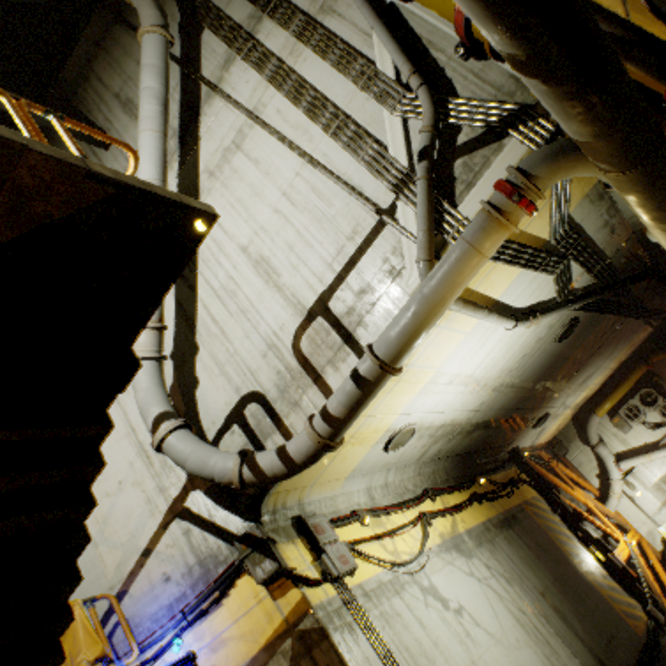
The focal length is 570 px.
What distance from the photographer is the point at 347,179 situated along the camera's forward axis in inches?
361

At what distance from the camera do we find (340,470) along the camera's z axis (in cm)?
1096

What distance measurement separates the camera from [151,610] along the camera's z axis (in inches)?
366

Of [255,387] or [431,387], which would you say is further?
[431,387]

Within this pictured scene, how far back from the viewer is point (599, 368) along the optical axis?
20066mm

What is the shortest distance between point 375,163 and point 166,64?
4885 mm

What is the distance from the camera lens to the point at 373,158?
888cm

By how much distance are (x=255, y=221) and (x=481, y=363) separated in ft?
17.7

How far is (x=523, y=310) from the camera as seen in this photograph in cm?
1104

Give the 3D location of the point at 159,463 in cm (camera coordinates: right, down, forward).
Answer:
(-297, 225, 1050)

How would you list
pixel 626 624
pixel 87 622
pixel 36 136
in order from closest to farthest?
pixel 36 136 → pixel 87 622 → pixel 626 624

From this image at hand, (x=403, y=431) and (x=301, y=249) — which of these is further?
(x=403, y=431)

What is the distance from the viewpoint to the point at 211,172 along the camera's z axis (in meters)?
11.2

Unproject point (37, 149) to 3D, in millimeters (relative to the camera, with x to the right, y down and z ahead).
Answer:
(-2375, -1517, 4848)

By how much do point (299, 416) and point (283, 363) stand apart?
931 millimetres

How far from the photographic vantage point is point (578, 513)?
63.7 ft

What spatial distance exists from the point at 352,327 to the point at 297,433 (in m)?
1.93

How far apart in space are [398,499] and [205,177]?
797 cm

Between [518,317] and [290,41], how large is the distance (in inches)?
265

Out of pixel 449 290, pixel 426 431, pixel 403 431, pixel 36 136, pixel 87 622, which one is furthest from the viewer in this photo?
pixel 426 431

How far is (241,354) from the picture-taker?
1017cm

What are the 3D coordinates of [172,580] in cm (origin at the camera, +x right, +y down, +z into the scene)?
(-245, 383, 946)

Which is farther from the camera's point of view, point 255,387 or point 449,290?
point 255,387
